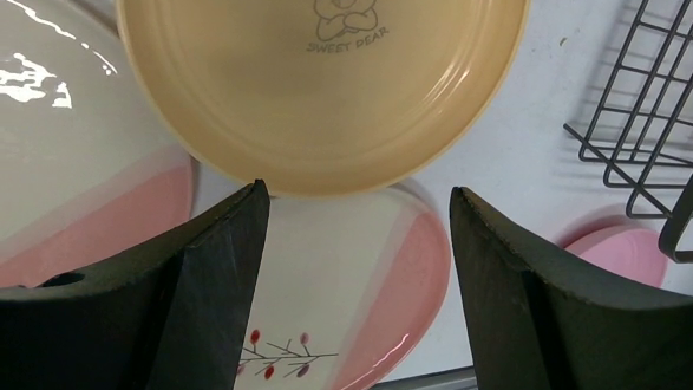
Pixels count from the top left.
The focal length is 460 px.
the on-screen vertical direction for getting the cream-and-pink plate at <96, 180> to the dish rack at <675, 97> is up
In the image, the sideways direction away from the dish rack at <675, 97> for the gripper is left.
To place the dish rack at <675, 97> at the cream-and-pink plate at <96, 180>, the robot would have to move it horizontally to the left in the image.
